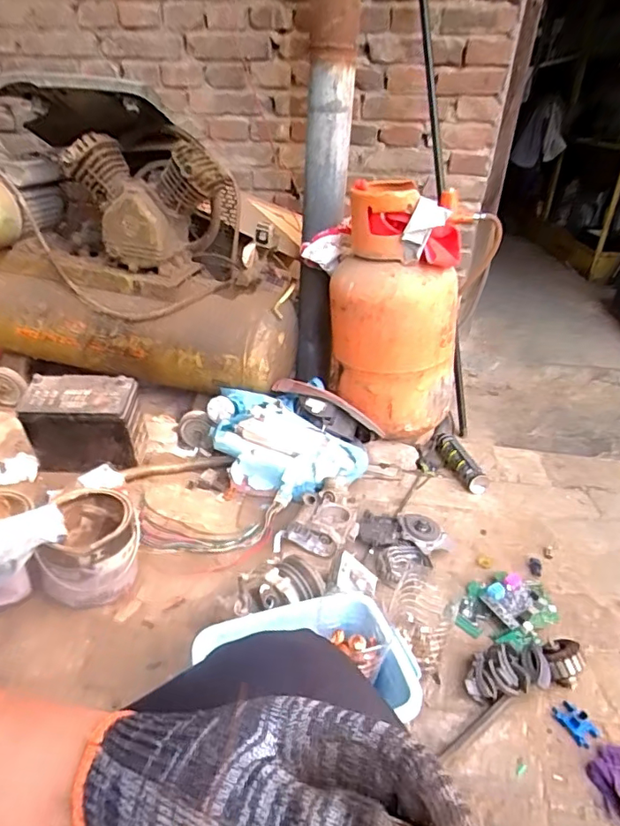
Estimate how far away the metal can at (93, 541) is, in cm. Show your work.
Opposite edges: (86, 489), (86, 608)
Physical span ≈ 21.2 cm
Span in pixels = 608 − 489 = 119 px
Focal length ≈ 520 px
Depth = focal length × physical span / span in pixels = 520 × 21.2 / 119 = 92.6 cm
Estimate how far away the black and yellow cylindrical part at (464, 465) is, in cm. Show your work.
Opposite edges: (439, 437), (483, 493)
Physical span ≈ 17.5 cm
Span in pixels = √((483 − 439)² + (493 − 437)²) = 71 px
Depth = focal length × physical span / span in pixels = 520 × 17.5 / 71 = 128.2 cm
